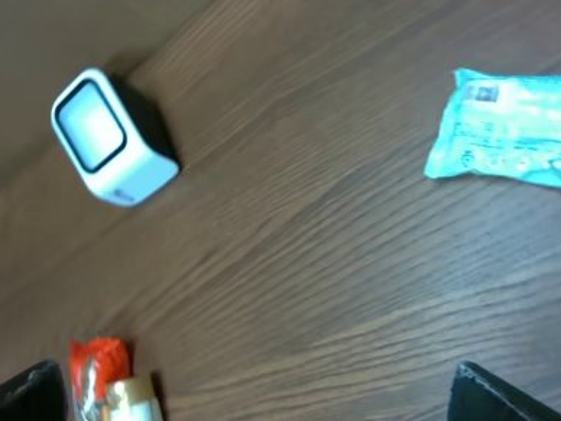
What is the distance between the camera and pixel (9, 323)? 25.0 inches.
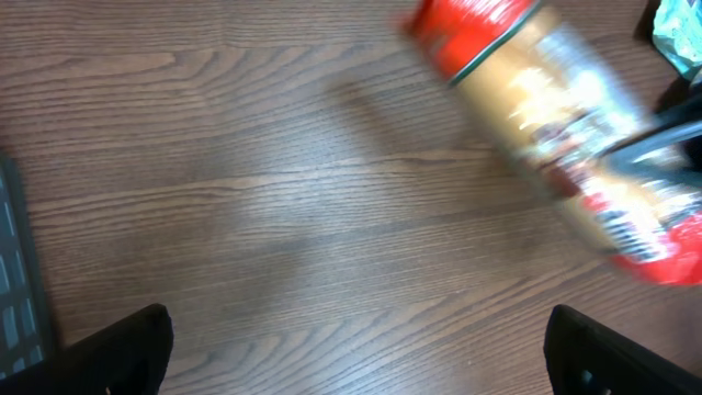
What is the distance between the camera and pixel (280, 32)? 13.9 inches.
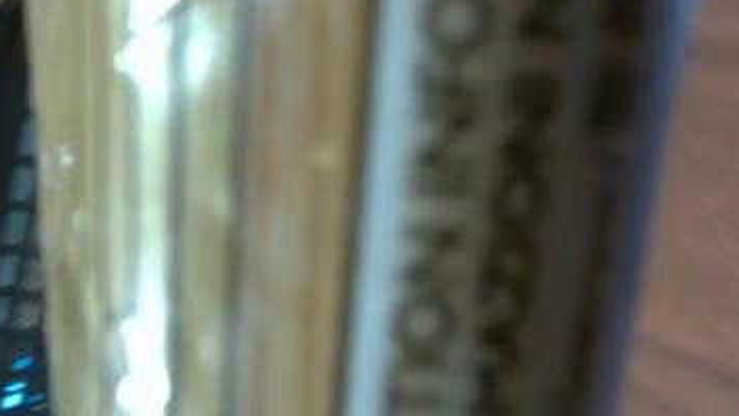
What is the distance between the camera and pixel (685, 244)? 9.4 inches.
